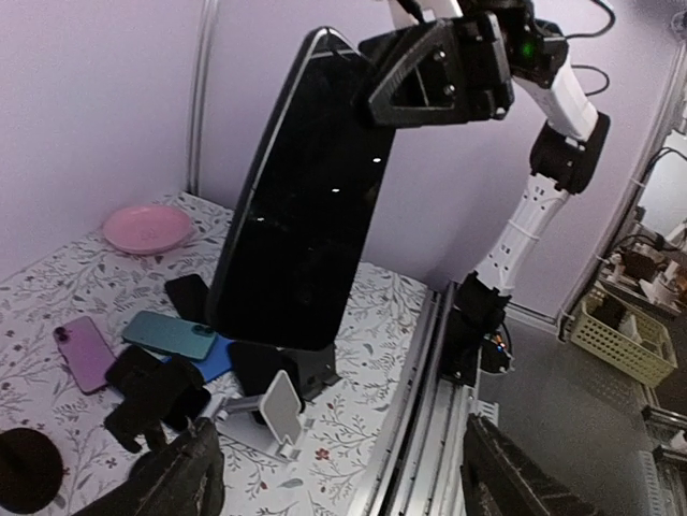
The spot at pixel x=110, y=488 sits 296 millimeters from the camera.
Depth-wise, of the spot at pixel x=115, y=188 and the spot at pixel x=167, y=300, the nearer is the spot at pixel x=167, y=300.
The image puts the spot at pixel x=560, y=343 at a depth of 703 millimeters.
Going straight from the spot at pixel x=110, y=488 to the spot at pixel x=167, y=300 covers 341 millimeters.
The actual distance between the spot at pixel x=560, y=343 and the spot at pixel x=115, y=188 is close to 1063 millimeters.
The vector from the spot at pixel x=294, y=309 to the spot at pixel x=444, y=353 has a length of 509 millimeters.
